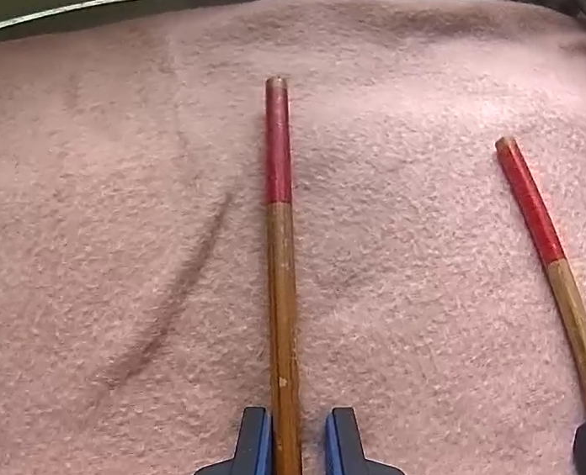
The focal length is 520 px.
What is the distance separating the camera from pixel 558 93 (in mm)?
193

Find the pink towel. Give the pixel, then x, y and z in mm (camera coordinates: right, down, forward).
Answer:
[14, 236], at (-81, -2, 136)

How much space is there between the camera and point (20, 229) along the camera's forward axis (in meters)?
0.14

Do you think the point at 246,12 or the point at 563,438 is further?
the point at 246,12

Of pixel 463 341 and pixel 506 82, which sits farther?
pixel 506 82

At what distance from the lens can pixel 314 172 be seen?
156 millimetres

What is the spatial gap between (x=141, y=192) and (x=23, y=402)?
6.7 centimetres

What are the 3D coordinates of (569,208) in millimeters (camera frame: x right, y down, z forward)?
(98, -12, 166)

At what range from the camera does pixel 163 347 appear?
0.13m

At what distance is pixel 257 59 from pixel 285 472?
139 mm

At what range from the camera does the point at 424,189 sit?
0.16 meters

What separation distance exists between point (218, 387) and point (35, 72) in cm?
13.7

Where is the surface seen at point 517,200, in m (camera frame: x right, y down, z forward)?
(0.075, -0.014, 0.163)

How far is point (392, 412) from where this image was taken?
0.12m

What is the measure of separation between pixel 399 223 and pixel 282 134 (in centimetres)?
4.4

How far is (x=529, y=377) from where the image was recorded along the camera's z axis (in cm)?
13.4

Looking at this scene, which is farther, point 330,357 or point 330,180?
point 330,180

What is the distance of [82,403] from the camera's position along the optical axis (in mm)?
117
